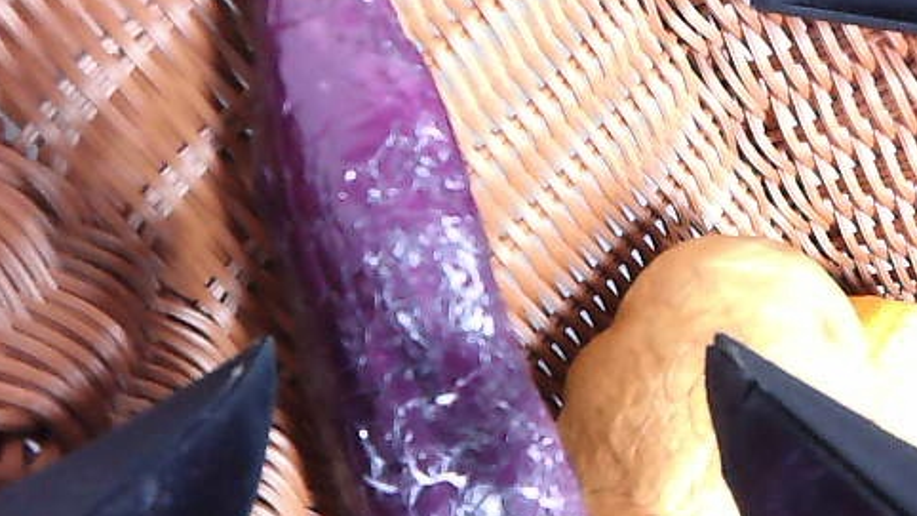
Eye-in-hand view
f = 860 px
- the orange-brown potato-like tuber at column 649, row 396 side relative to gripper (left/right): right
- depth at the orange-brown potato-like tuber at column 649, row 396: 14.6 cm
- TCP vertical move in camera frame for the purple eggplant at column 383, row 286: up
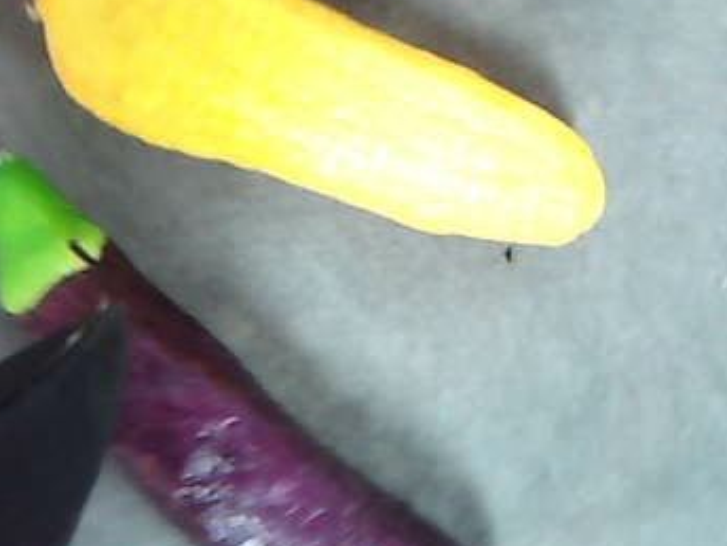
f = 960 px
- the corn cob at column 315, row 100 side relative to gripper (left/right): left
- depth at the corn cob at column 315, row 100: 20.0 cm
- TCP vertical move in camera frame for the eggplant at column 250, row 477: down
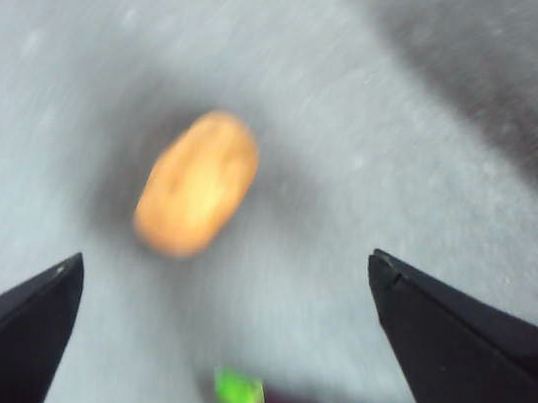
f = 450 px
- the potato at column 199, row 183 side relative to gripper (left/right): left
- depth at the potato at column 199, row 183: 27.6 cm
